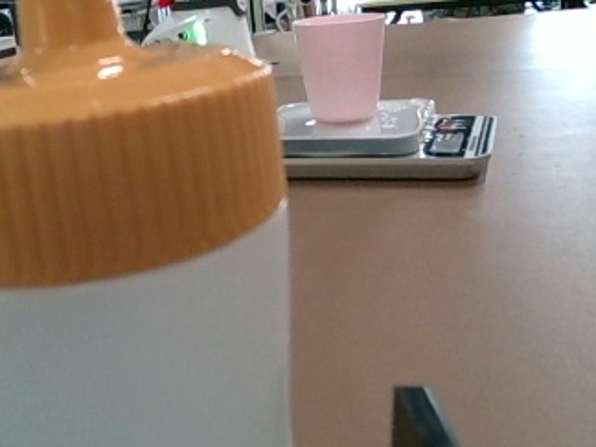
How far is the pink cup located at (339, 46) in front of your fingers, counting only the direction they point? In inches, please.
16.2 inches.
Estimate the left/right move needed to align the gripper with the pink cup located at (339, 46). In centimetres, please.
Maybe 8.7 centimetres to the right.
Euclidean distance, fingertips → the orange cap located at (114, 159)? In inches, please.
roughly 3.7 inches
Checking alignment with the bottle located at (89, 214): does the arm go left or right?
My answer: left.
